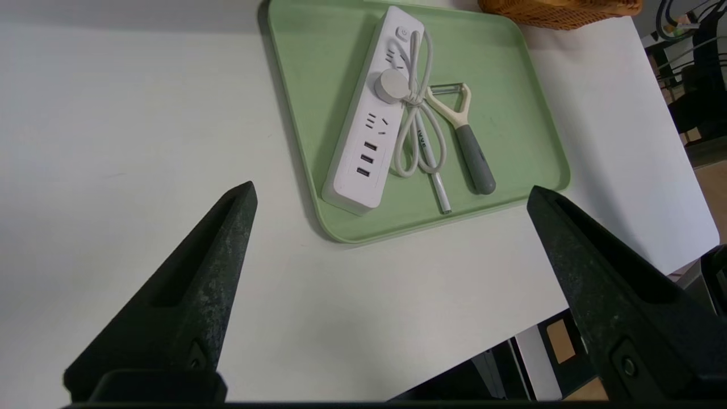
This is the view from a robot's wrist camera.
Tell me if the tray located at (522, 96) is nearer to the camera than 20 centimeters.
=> no
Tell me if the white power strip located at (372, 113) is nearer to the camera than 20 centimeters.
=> no
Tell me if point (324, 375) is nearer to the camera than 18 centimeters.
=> no
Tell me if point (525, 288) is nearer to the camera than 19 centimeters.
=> no
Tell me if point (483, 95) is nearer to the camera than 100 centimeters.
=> yes
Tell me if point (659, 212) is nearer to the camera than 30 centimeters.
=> no
